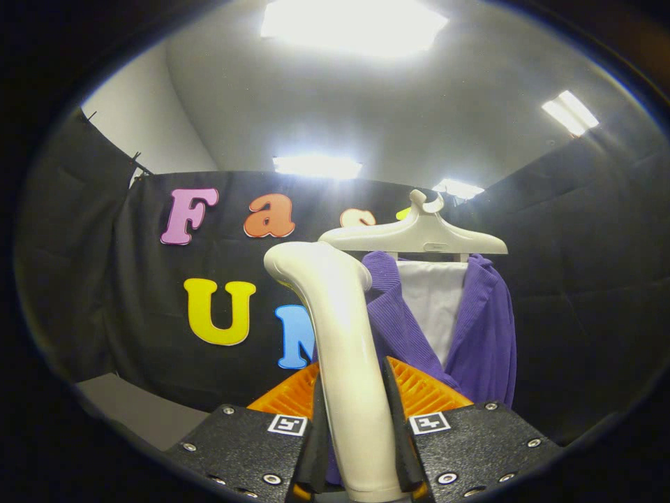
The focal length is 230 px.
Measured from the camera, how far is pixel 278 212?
0.97m

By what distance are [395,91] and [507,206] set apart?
1.40 metres

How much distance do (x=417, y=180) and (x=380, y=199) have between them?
201.0 cm

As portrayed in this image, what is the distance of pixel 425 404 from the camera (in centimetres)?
6.9

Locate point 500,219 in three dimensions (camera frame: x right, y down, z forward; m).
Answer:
(0.739, -0.179, 0.827)

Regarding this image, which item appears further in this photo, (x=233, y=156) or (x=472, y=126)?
(x=233, y=156)

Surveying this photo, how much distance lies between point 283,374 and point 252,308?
0.32m

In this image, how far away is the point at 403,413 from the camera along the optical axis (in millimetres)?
65

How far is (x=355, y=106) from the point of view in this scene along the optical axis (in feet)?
5.19

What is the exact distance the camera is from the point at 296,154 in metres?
2.31

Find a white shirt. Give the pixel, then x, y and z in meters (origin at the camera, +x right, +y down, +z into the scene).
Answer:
[435, 306], at (0.159, 0.100, 0.329)

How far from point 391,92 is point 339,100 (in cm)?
43.4

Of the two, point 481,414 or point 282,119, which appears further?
point 282,119

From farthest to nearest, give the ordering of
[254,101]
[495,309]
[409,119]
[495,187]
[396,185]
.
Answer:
1. [409,119]
2. [254,101]
3. [396,185]
4. [495,187]
5. [495,309]

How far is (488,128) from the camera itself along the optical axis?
1.51 meters

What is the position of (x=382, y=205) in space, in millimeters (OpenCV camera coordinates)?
(230, -262, 1099)

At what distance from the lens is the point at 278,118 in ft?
5.64

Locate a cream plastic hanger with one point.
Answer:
(417, 236)

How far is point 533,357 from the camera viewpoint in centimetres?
51.0

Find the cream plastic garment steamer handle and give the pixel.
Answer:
(343, 349)
